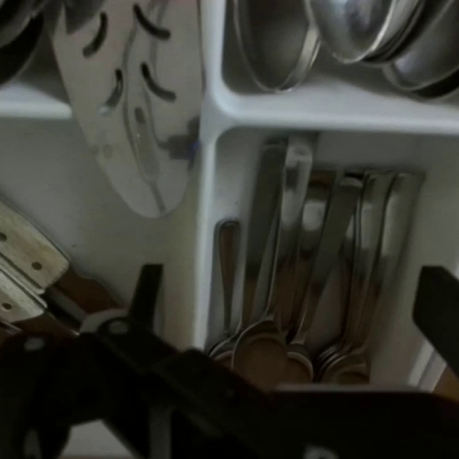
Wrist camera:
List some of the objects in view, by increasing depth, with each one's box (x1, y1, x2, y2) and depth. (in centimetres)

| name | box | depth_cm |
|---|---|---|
| slotted metal cake server | [53, 0, 203, 217] | 15.7 |
| metal spoon | [232, 0, 320, 92] | 16.9 |
| large metal spoon | [283, 177, 362, 384] | 22.4 |
| metal spoon | [208, 140, 286, 367] | 23.3 |
| metal spoon | [208, 220, 240, 356] | 24.1 |
| metal spoon | [322, 173, 421, 384] | 27.5 |
| metal spoon | [232, 135, 314, 390] | 27.6 |

